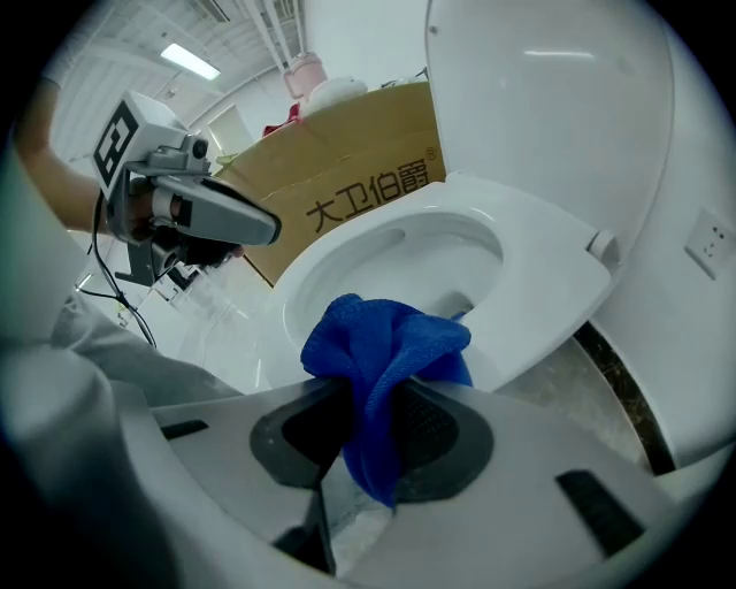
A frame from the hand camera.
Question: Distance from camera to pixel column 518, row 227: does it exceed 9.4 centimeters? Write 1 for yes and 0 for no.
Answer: 1

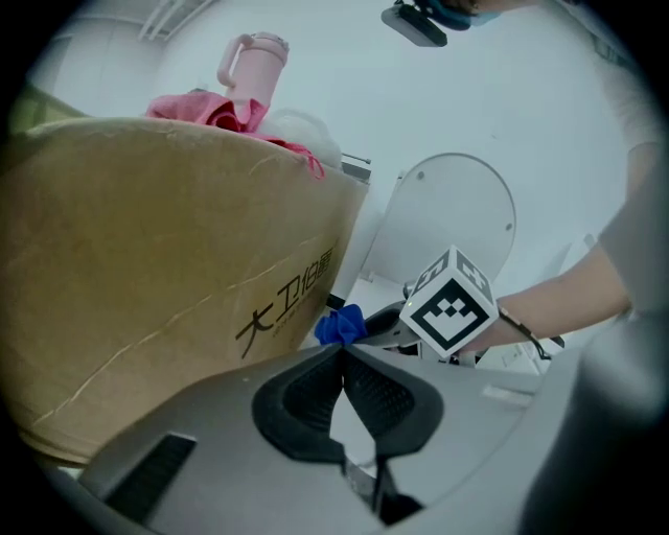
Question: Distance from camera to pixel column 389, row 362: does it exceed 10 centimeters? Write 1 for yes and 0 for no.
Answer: 0

